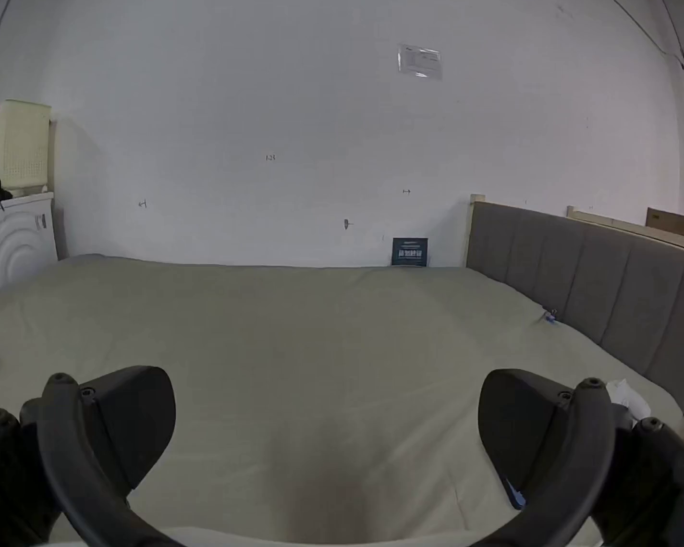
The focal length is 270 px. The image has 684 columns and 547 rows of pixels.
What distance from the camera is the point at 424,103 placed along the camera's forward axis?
1061 millimetres

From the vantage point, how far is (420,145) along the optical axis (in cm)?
112.6

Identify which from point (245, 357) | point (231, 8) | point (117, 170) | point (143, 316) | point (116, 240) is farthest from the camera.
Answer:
point (116, 240)

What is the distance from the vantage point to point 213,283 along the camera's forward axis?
0.925 metres

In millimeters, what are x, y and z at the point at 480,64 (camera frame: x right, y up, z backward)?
(741, 1045, -1006)

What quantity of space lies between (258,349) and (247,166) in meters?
0.824

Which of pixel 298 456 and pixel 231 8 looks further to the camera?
pixel 231 8

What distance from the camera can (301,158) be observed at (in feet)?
3.559

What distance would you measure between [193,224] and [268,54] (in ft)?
2.784

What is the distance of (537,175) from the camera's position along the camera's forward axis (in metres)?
1.243

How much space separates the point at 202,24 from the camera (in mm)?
787

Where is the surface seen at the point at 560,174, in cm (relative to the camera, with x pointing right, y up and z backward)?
(135.8, 55.4, -125.7)

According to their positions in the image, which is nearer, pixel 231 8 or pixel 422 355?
pixel 422 355

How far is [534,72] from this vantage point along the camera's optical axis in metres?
1.032

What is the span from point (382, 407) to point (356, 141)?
103.1 cm

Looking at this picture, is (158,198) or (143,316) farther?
(158,198)

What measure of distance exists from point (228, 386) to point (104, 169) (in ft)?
4.300

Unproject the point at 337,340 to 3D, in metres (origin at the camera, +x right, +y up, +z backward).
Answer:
(-0.009, -0.159, -0.637)

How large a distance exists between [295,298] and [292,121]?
0.747 m

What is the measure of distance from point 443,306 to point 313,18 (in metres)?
1.315

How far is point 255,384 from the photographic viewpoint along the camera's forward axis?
1.550 ft

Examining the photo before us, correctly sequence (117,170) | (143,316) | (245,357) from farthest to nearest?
(117,170) > (143,316) > (245,357)

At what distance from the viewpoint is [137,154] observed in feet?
3.168
